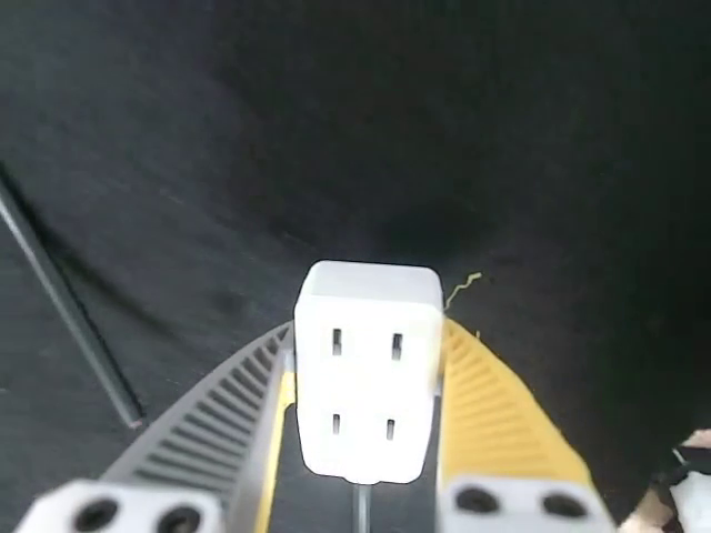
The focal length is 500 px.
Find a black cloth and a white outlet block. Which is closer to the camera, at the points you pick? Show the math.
Black cloth: at (198, 149), depth ≈ 13.2 cm
White outlet block: at (369, 321), depth ≈ 10.9 cm
Compare the depths: 10.9 < 13.2
Closer to the camera: white outlet block
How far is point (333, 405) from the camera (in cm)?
11.9
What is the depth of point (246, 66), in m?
0.12
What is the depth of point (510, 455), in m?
0.09
